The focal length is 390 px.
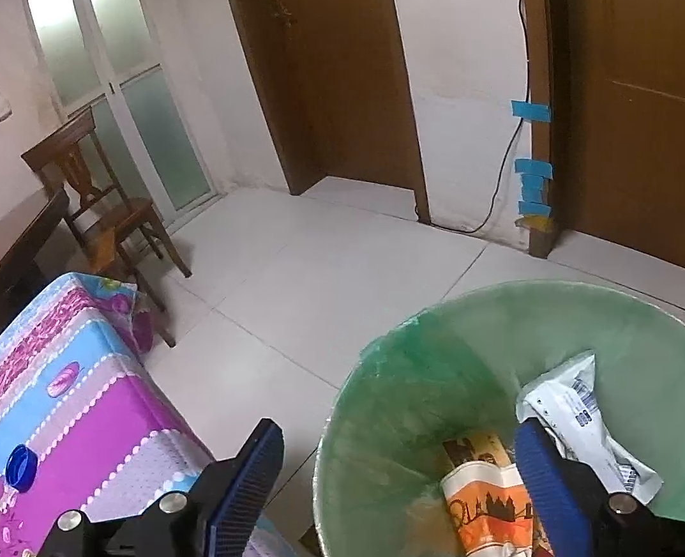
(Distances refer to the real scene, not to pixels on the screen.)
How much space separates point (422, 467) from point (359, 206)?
1.55 metres

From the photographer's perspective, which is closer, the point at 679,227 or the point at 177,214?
the point at 679,227

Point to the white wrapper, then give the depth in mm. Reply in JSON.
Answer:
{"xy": [582, 404], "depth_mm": 222}

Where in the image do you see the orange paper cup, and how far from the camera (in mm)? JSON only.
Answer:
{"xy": [489, 515], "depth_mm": 218}

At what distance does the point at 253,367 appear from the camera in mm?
1180

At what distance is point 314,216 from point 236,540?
1735mm

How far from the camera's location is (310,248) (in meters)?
1.58

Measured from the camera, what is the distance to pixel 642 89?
0.78m

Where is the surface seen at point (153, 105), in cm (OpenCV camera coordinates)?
(-108.5, -98.4, 187.3)

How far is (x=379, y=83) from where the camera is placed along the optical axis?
145.7 centimetres

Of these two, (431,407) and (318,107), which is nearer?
(431,407)

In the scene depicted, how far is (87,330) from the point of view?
318 mm

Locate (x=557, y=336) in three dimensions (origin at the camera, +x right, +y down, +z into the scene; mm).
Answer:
(145, 38, 234)

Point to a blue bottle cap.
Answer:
(22,467)

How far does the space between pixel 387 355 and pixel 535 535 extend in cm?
16.9

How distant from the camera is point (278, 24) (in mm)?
1549

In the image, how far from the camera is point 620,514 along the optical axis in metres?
0.05

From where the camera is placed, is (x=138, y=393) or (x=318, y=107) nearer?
(x=138, y=393)

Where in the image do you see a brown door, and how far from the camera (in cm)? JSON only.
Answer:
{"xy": [681, 65], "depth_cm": 64.5}

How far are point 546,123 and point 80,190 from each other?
6.340 ft

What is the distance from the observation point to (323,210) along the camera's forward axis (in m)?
1.79
